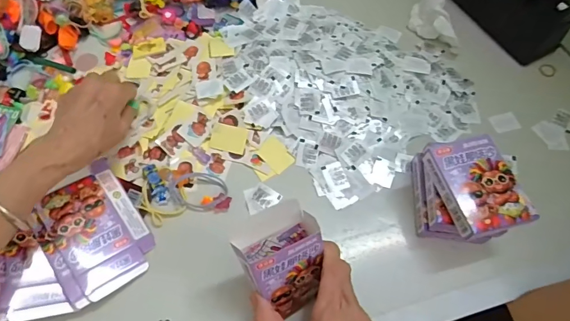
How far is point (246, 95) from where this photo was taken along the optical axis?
48.8cm

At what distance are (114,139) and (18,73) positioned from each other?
22.1 cm

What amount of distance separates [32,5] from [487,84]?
587 millimetres

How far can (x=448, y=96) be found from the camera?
526mm

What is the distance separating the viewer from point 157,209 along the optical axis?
43.7 cm

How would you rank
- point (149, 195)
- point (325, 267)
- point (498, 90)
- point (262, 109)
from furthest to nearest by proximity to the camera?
point (498, 90)
point (262, 109)
point (149, 195)
point (325, 267)

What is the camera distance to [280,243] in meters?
0.357

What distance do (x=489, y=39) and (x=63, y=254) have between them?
1.888 feet

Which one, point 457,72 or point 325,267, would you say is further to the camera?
point 457,72

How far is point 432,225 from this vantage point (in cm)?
41.9

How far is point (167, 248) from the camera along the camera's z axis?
1.366ft

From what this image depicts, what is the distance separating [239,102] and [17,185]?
0.250m

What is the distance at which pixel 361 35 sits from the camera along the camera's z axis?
20.85 inches

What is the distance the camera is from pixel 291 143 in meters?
0.480

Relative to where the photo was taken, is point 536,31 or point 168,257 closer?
point 168,257

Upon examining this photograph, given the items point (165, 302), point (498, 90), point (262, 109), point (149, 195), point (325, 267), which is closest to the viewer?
point (325, 267)

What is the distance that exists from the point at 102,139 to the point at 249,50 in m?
0.220

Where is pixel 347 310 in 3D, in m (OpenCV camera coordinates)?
(0.050, 0.122, 0.338)

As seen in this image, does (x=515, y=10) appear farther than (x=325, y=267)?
Yes

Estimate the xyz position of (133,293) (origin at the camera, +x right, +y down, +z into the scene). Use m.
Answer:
(-0.152, 0.132, 0.396)

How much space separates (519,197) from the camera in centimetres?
39.5

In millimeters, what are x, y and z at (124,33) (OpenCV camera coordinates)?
(-218, -171, 541)

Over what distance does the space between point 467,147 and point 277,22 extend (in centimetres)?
28.2
